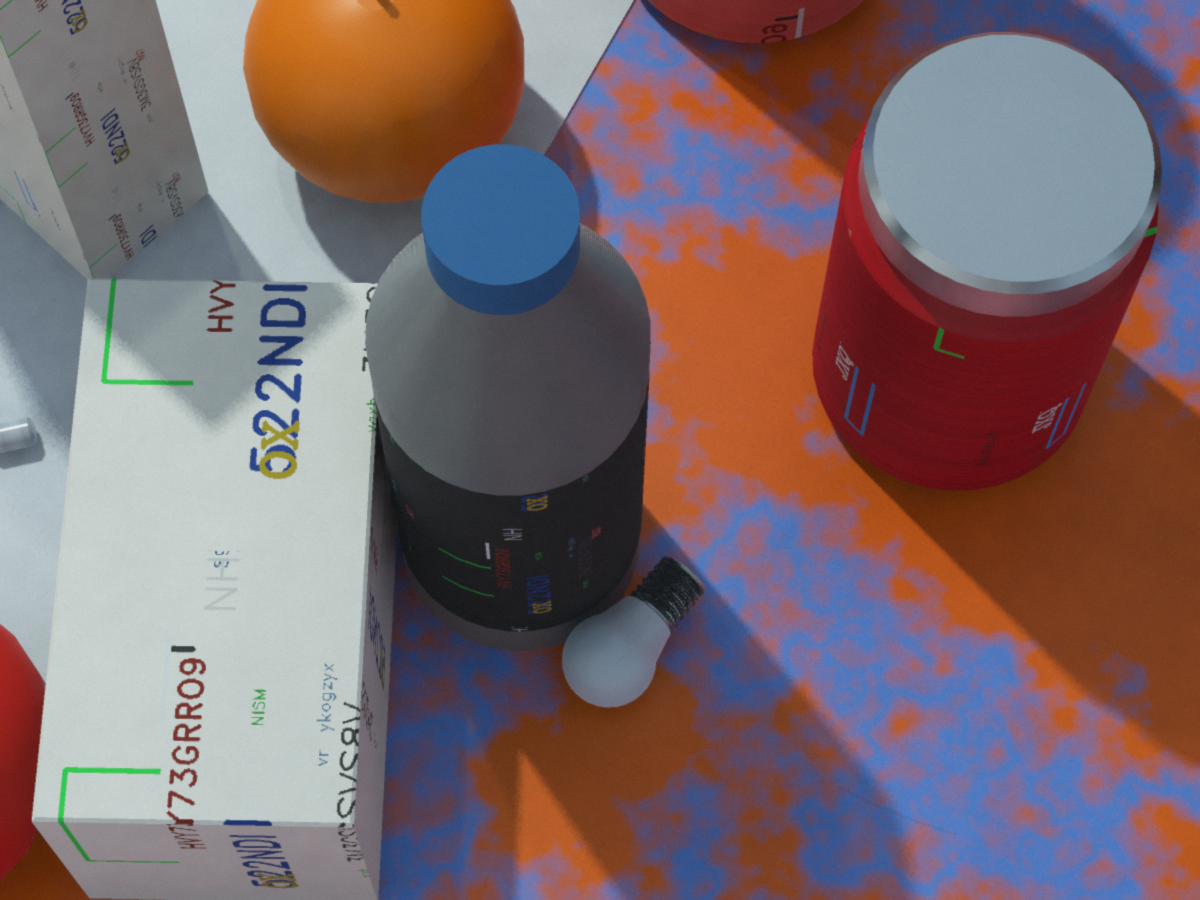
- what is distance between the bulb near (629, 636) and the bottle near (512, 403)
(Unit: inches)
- Approx. 4.6 inches.
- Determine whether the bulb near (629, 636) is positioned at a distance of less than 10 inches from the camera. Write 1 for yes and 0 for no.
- 0
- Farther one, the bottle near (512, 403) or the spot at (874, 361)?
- The spot at (874, 361).
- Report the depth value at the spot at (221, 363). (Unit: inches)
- Approx. 23.5 inches.
